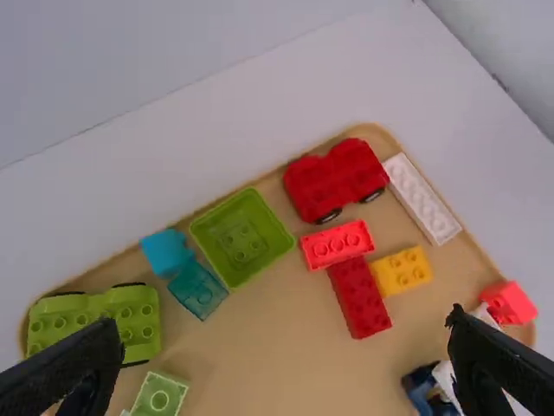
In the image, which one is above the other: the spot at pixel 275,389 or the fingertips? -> the fingertips
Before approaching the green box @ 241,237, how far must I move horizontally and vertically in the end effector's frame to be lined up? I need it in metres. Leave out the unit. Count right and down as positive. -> -0.038, +0.078
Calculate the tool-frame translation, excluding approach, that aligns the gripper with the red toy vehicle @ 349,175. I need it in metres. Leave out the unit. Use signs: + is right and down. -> +0.060, +0.037
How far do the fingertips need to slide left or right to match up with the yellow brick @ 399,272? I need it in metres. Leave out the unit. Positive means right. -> +0.102
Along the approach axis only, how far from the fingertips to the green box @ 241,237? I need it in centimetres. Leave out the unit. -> 18.5
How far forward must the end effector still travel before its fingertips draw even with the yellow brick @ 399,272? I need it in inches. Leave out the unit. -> 6.9
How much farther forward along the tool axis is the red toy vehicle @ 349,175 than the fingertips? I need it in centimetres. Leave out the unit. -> 23.0
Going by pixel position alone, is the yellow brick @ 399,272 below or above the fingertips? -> above
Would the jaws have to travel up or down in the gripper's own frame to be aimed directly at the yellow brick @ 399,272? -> down
